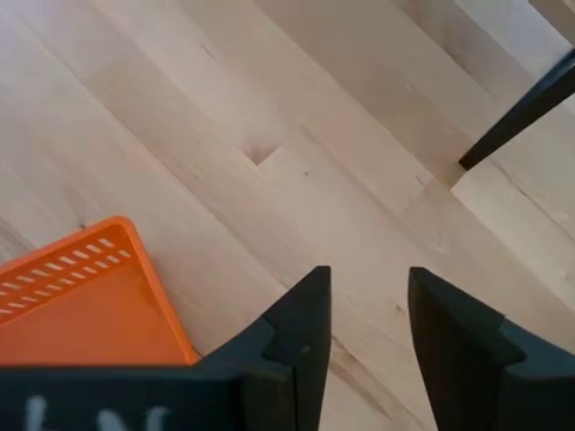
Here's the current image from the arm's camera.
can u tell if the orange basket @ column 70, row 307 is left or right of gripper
Pretty sure it's left.
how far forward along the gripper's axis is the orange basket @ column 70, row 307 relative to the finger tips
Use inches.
4.3 inches forward.
